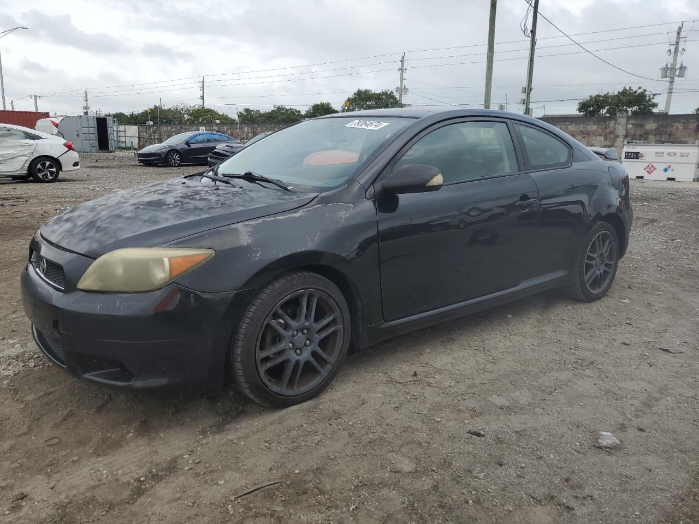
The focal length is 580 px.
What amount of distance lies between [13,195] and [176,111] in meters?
68.9

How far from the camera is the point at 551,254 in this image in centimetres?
416

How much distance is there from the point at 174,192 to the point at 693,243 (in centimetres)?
664

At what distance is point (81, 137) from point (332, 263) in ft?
118

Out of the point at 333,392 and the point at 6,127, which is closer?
the point at 333,392

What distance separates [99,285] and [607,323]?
350 centimetres

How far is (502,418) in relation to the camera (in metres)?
2.86

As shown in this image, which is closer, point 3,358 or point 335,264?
point 335,264

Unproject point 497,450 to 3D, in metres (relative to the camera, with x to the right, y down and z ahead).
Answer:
(0.66, 0.84, 2.57)

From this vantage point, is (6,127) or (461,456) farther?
(6,127)

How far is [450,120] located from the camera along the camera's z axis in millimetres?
3684

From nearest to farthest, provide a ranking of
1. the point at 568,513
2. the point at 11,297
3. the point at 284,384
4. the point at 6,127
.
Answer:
the point at 568,513 < the point at 284,384 < the point at 11,297 < the point at 6,127

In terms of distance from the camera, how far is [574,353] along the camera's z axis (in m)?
3.72

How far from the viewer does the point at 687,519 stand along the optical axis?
214 centimetres

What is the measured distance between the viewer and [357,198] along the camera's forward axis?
3.06 m

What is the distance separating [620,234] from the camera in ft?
15.7

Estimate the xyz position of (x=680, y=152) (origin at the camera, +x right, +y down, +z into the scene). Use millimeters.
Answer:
(10296, -3404, 18000)

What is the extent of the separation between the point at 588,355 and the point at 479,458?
1.54 m

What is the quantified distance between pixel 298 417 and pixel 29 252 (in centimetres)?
170

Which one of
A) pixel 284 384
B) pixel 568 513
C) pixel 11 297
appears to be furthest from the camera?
pixel 11 297

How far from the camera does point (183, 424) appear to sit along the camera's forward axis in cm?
276

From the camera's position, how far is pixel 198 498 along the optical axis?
87.7 inches

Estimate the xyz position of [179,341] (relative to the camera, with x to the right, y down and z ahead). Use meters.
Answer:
(-0.74, 0.35, 2.52)
